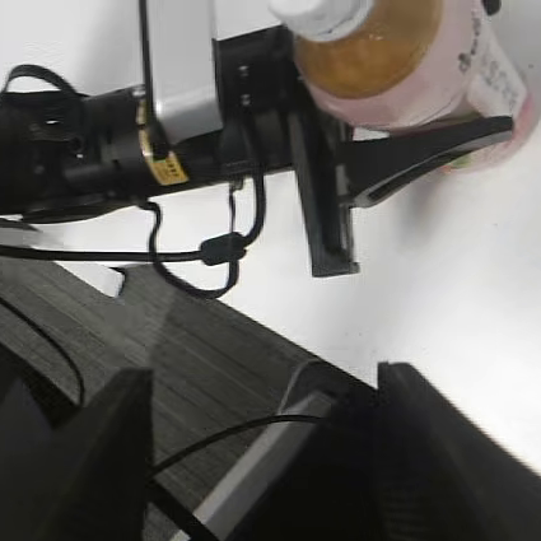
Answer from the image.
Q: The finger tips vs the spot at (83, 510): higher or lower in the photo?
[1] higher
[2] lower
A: 1
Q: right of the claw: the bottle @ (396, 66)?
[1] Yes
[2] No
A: 1
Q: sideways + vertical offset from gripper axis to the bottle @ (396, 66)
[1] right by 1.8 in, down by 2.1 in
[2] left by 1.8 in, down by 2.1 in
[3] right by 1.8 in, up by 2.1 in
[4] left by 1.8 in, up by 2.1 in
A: 3
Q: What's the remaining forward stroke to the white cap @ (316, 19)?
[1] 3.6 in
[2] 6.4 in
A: 1
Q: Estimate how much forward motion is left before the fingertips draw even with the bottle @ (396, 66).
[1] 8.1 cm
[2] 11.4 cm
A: 2
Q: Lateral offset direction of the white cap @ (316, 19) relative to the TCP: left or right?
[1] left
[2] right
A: 2
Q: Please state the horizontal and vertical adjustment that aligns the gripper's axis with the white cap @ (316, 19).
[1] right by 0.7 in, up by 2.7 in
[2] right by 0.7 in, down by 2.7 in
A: 1
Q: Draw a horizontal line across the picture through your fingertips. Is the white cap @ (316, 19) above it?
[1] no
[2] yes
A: 2
